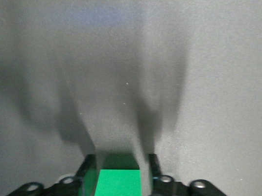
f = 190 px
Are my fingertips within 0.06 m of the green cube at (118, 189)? yes
